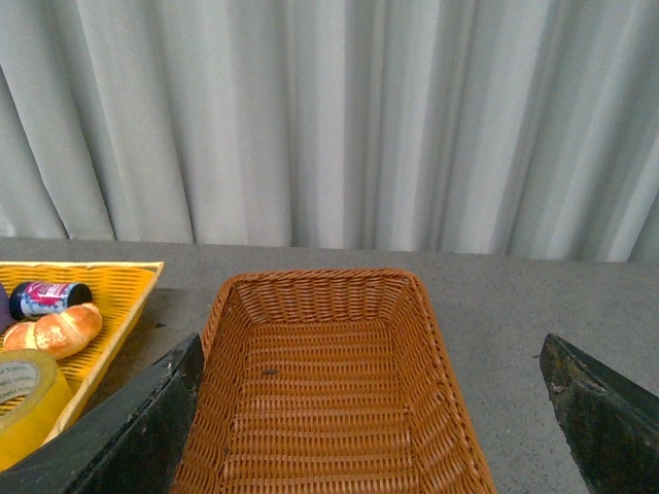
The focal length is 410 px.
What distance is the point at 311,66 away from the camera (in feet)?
1.865

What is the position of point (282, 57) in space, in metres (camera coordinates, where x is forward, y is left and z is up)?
(0.566, 0.066, 0.270)

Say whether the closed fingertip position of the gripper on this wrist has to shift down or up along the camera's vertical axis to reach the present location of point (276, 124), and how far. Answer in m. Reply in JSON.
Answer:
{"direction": "up", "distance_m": 0.211}

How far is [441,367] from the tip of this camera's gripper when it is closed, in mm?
303

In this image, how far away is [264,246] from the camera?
27.70 inches

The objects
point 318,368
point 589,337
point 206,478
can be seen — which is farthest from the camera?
point 589,337

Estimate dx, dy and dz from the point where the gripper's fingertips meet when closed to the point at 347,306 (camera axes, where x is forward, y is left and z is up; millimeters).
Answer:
(411, -14, -45)

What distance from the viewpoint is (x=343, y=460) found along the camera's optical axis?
352 millimetres

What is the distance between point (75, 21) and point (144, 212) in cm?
27.9

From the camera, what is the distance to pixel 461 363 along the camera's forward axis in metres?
0.463

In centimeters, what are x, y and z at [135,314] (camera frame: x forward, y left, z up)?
(47.3, 22.6, -7.2)

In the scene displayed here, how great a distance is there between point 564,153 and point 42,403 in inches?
27.88

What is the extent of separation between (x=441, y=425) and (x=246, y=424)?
17.7cm

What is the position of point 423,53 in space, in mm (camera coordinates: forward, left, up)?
(549, -126, 269)

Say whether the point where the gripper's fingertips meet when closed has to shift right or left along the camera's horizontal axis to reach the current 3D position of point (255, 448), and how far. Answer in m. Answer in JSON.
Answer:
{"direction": "left", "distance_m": 0.074}

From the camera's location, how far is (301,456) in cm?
35.6

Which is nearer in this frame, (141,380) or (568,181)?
(141,380)

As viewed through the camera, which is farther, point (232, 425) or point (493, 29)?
point (493, 29)

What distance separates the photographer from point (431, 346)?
15.75 inches

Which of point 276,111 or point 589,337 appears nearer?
point 589,337

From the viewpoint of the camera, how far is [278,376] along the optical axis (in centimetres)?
43.5

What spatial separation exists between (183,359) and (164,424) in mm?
13

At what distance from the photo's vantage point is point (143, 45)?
0.544m

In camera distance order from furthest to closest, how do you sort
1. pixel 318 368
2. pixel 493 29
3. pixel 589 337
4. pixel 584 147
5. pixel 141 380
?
pixel 584 147 → pixel 493 29 → pixel 589 337 → pixel 318 368 → pixel 141 380

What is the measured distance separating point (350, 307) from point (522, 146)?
1.174 ft

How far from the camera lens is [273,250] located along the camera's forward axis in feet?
2.278

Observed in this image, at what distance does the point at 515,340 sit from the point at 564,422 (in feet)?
1.476
